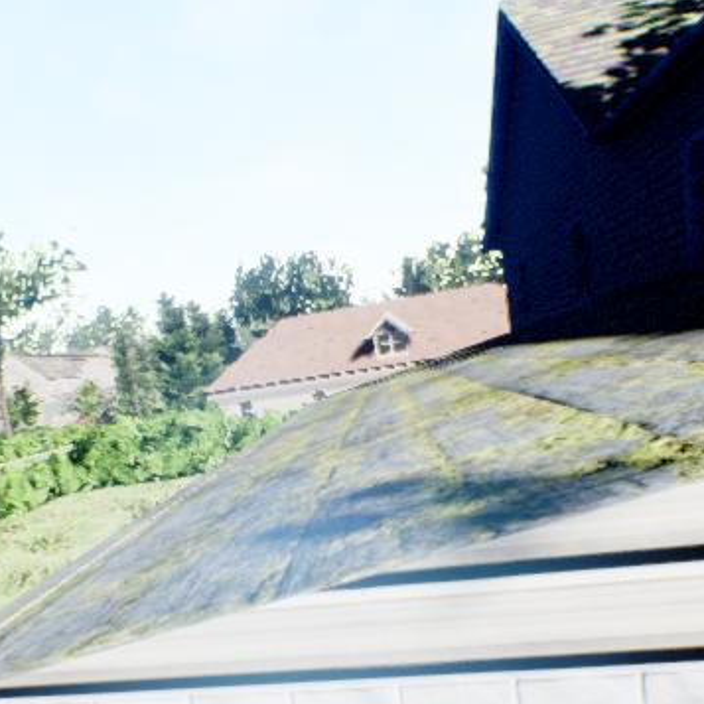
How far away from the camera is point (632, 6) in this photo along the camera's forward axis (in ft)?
46.7

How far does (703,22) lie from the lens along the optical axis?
7.44 metres

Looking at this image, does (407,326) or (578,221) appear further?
(407,326)

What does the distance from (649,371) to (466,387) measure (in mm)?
1627

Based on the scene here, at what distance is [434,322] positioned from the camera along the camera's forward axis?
44425mm

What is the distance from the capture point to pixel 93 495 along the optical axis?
25554mm

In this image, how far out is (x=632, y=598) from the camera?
3.28 ft

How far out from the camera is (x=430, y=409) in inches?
126

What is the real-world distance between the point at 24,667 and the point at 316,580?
1.95ft

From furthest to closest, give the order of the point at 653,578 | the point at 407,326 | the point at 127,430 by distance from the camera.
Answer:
the point at 407,326
the point at 127,430
the point at 653,578

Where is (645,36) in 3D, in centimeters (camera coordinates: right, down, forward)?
(498, -530, 1294)

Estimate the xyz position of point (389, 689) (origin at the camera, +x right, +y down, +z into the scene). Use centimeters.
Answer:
(6, 58, 101)

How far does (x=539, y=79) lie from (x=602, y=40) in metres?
2.01

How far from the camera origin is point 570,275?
553 inches

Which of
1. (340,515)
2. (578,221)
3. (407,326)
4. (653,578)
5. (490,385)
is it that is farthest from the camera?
(407,326)

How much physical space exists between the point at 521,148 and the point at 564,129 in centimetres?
362

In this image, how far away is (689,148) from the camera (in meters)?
8.90

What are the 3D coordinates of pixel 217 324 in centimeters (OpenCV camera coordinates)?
(-1261, -221, 5834)

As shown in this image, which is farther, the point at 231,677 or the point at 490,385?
the point at 490,385

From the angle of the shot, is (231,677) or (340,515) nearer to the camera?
(231,677)

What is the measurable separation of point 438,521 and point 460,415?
145 cm

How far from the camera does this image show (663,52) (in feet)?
40.2

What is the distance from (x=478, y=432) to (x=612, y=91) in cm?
1089
